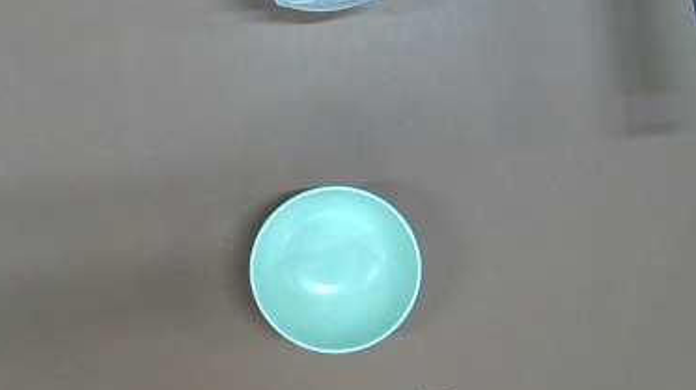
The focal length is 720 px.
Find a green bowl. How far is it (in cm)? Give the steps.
Location: (336, 262)
Edge pixels: (250, 270), (420, 270)
Size in the image = 420 - 250 = 170 px
Real size ≈ 14.0 cm
Depth = focal length × real size / size in the image = 720 × 14.0 / 170 = 59.3 cm
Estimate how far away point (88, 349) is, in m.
0.63
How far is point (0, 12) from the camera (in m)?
0.60
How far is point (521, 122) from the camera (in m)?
0.60
